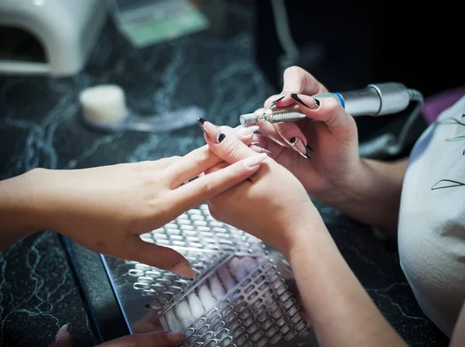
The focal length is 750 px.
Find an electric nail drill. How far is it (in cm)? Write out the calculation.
Location: (348, 101)
Opposite edges: (239, 119), (419, 93)
Size in the image = sqrt((419 - 239)**2 + (119 - 93)**2) = 182 px
Actual size ~ 14.0 cm
Depth = focal length * actual size / size in the image = 750 * 14.0 / 182 = 57.7 cm
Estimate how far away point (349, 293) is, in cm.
49.1
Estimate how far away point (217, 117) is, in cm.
76.0
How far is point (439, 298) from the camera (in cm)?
52.0
